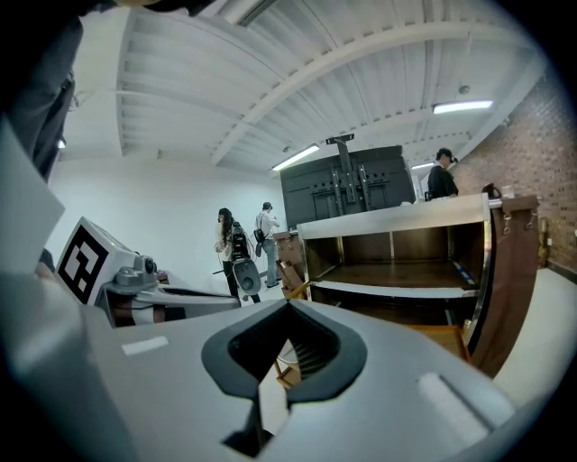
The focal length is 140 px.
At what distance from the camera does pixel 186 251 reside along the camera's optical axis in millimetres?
2051

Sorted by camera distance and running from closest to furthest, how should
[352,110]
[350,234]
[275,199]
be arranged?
[350,234], [352,110], [275,199]

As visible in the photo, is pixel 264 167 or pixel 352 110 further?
pixel 264 167

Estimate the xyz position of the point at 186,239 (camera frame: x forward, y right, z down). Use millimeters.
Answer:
(2077, -1834, 144)

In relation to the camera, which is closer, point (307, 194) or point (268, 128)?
point (307, 194)

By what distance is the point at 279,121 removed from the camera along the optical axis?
192.2 centimetres

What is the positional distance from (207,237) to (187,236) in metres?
0.366

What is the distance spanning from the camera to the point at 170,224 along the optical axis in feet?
6.283

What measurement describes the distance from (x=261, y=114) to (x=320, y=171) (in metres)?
1.335

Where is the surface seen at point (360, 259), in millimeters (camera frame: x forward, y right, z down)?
(891, 496, 198)

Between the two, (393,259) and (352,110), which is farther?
(352,110)

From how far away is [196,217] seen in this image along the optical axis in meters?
2.256

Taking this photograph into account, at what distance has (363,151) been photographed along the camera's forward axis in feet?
3.436

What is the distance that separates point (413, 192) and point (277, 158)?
9.577ft

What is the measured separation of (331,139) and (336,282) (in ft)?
3.775

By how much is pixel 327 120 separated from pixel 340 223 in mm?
2567

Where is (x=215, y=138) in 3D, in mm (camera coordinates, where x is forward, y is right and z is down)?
(2008, -1352, -1682)

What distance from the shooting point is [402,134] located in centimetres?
233.8

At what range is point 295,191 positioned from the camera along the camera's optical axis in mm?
1250

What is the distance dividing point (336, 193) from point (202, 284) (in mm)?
2593

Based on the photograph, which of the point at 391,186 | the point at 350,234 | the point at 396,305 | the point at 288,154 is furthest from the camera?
the point at 288,154

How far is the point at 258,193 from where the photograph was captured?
328.5 cm

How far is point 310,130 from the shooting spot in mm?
2271
